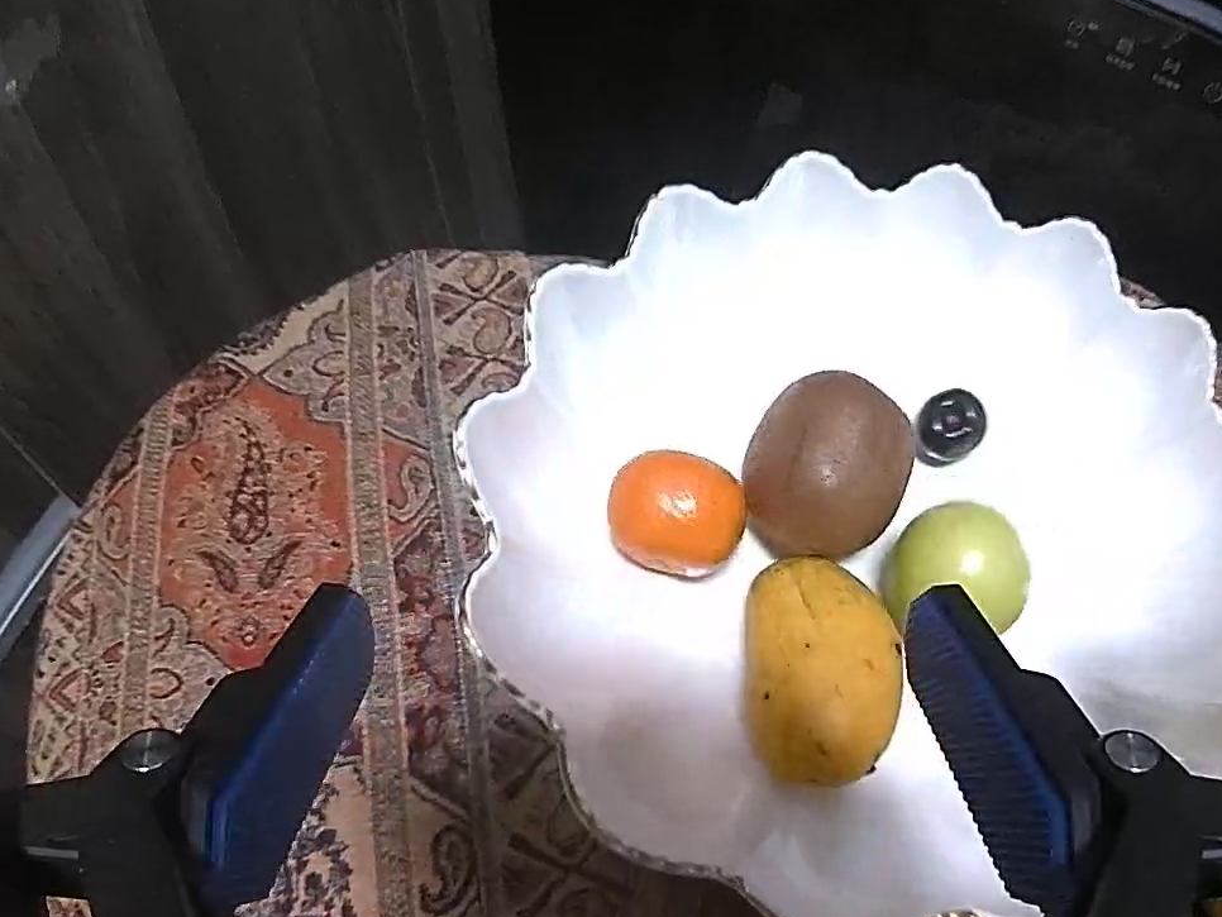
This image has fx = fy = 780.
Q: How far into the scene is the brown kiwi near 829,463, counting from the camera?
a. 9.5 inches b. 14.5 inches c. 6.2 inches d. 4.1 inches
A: a
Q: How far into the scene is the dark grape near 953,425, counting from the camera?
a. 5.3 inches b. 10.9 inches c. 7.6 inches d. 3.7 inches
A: b
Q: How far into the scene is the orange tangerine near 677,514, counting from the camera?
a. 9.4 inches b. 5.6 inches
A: a
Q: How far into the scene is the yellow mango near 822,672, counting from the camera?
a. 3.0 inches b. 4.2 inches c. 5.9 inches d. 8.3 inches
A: d
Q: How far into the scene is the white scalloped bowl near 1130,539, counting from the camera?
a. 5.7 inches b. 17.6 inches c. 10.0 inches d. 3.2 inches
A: c
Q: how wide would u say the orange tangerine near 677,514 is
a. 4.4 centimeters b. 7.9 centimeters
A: a
